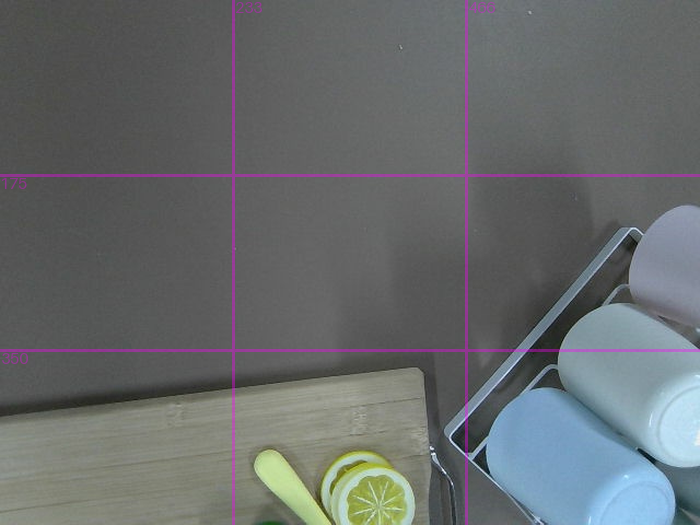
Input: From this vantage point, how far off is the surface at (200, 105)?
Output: Around 38.1 cm.
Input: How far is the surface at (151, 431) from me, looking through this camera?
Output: Around 36.9 cm.
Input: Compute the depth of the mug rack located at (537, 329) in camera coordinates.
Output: Around 41.4 cm.
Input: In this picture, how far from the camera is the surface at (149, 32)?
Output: Around 37.5 cm.
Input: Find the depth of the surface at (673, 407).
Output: Around 26.2 cm.
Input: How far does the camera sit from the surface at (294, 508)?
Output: Around 37.2 cm.
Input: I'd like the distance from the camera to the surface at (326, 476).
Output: Around 37.5 cm.
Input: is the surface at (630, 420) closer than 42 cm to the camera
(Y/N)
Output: Y.
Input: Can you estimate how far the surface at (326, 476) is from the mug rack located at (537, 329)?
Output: Around 20.2 cm.
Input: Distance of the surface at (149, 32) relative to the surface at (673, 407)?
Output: Around 41.5 cm.
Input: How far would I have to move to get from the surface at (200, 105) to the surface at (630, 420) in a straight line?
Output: Around 34.9 cm.
